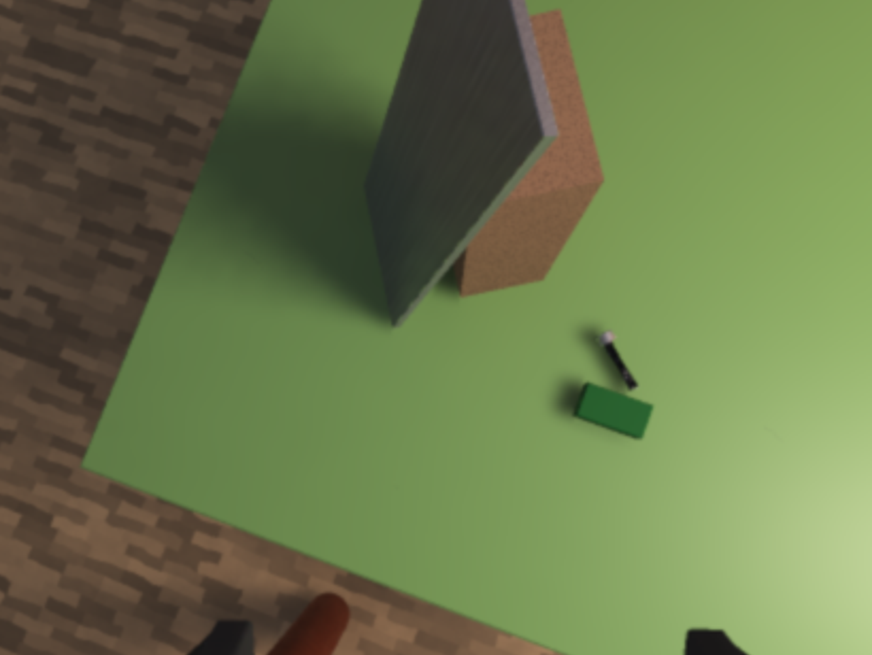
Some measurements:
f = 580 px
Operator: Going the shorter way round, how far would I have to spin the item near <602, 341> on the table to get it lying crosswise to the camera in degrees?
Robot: 62
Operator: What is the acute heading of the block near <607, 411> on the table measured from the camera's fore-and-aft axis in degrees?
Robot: 68
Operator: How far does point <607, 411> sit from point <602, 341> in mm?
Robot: 47
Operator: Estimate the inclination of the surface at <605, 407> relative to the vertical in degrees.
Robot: 90
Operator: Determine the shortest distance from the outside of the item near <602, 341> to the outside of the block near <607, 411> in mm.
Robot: 5
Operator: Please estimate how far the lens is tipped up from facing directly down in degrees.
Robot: 12
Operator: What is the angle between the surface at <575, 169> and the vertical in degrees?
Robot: 90
